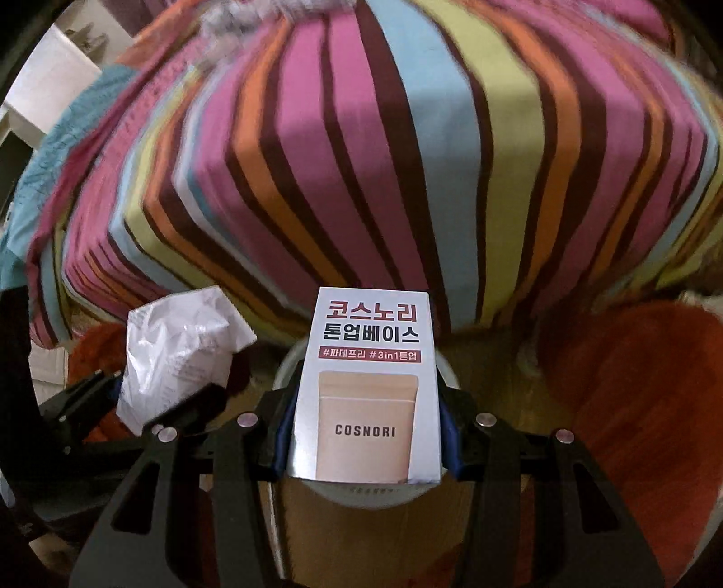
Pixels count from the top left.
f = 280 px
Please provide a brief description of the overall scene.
A black gripper holds a small white carton with Korean text and the word COSNORI in an indoor setting. A crumpled white item is visible to the left, and multicoloured striped fabric is draped across the upper part of the view. Below are a brown floor, a round white object and reddish-orange textile surfaces.
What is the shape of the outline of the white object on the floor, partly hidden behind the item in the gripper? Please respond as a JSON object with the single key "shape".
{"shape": "round"}
hey which is further back, the Cosnori box located at (368, 389) or the spot at pixel (489, 184)
spot at pixel (489, 184)
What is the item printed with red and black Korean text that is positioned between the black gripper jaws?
A Cosnori product box
What is the distance between the camera and the spot at pixel (528, 426) (mm)? No need to be exact.
435
